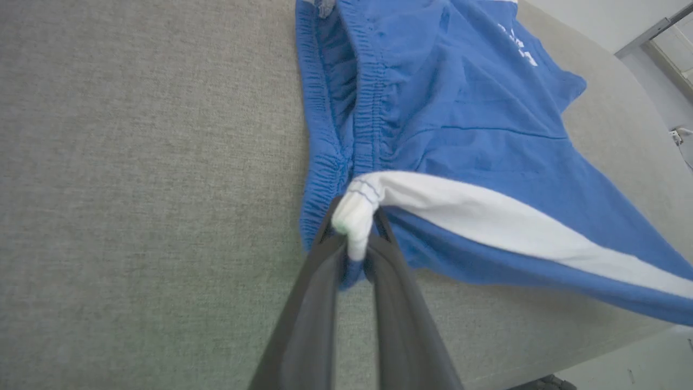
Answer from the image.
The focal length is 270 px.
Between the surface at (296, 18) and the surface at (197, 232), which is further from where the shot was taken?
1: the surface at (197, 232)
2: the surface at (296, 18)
2

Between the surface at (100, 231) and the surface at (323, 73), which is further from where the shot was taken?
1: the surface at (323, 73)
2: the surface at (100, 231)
1

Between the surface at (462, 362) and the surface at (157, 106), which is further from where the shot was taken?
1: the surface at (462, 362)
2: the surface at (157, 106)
1

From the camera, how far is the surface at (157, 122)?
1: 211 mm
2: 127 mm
2

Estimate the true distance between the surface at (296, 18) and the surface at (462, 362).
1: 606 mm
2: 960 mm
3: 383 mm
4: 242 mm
4

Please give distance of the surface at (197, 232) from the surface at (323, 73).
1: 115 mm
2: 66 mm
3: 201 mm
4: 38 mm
1

